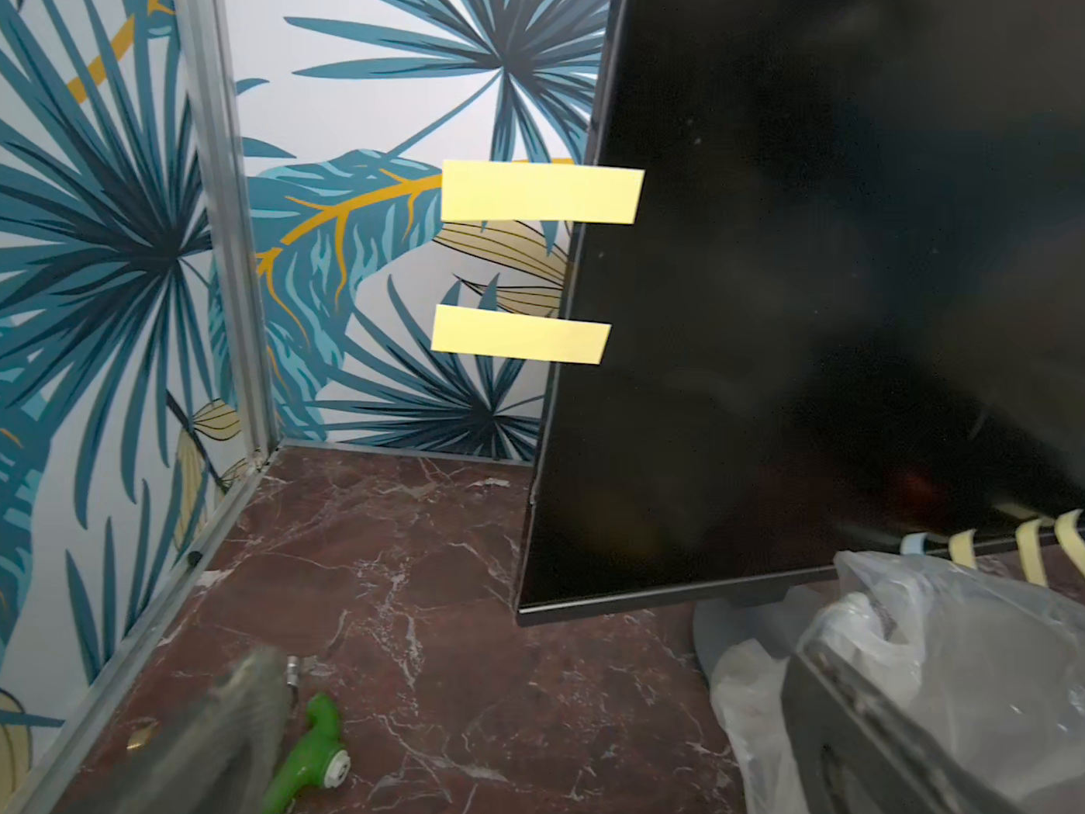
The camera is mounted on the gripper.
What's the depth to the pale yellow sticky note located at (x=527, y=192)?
Approximately 18.5 cm
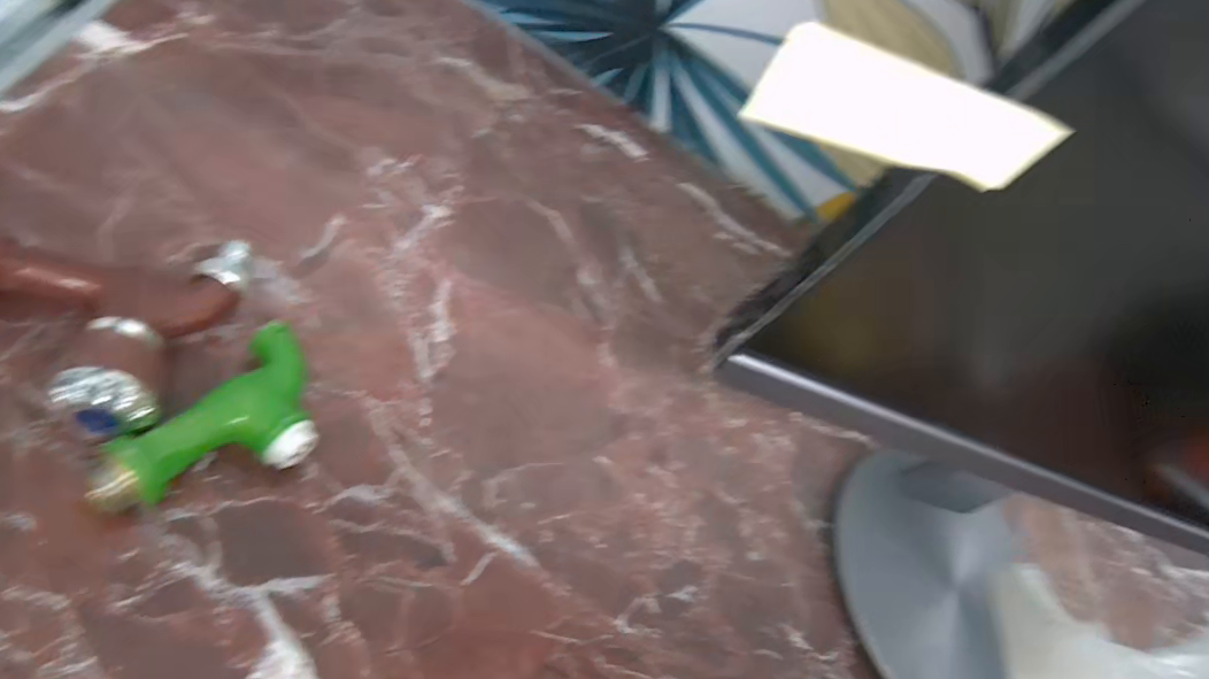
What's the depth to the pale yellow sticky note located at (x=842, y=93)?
Approximately 15.2 cm
